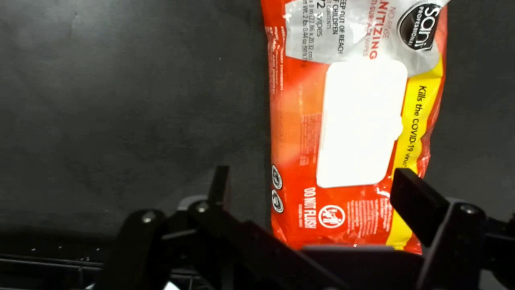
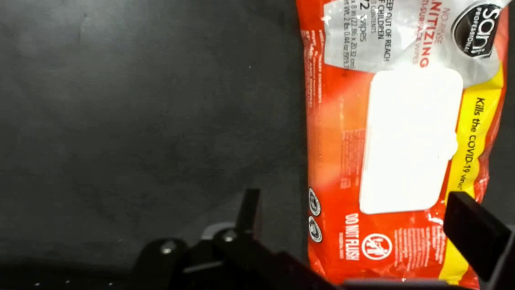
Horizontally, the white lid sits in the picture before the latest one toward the right.
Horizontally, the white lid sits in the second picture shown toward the right.
